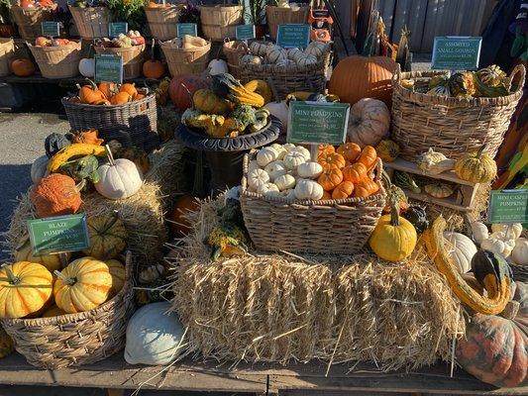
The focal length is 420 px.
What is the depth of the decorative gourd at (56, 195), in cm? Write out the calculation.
Endpoints: (30, 195), (81, 195)
True size ≈ 30.6 cm
Size in the image = 81 − 30 = 51 px
Distance from the camera = focal length × true size ÷ size in the image = 420 × 30.6 ÷ 51 = 252.0 cm
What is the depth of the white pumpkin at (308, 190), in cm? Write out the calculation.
Endpoints: (294, 189), (323, 189)
True size ≈ 13.6 cm
Size in the image = 323 − 294 = 29 px
Distance from the camera = focal length × true size ÷ size in the image = 420 × 13.6 ÷ 29 = 197.0 cm
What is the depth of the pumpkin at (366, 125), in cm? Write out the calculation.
Endpoints: (368, 97), (368, 145)
True size ≈ 32.4 cm
Size in the image = 145 − 97 = 48 px
Distance from the camera = focal length × true size ÷ size in the image = 420 × 32.4 ÷ 48 = 283.5 cm
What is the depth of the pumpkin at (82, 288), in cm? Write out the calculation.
Endpoints: (53, 285), (112, 285)
True size ≈ 29.6 cm
Size in the image = 112 − 53 = 59 px
Distance from the camera = focal length × true size ÷ size in the image = 420 × 29.6 ÷ 59 = 210.7 cm
